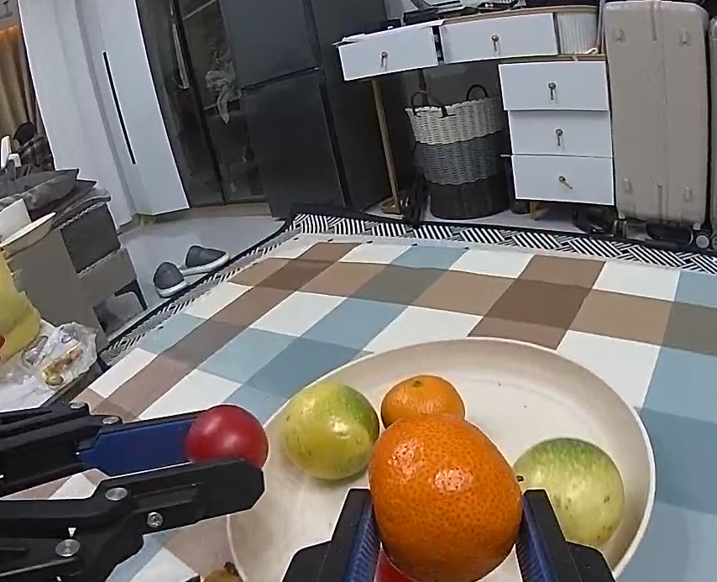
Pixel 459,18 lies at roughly 73.6 in from the camera.
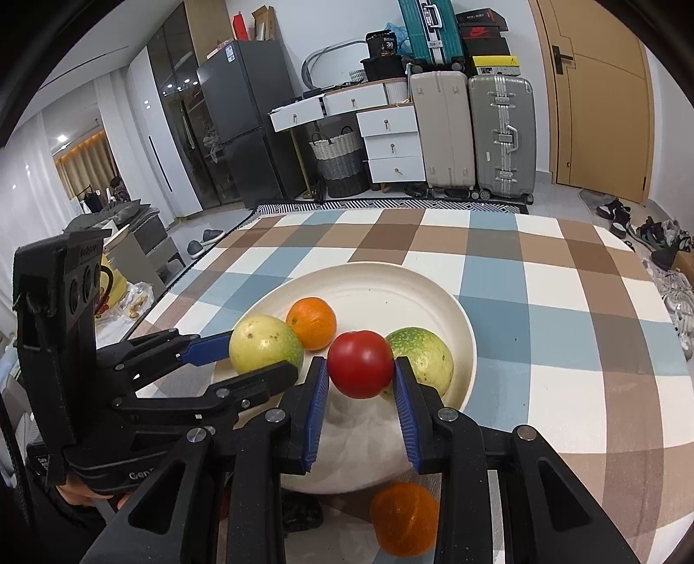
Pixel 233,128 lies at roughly 80.6 in from the camera.
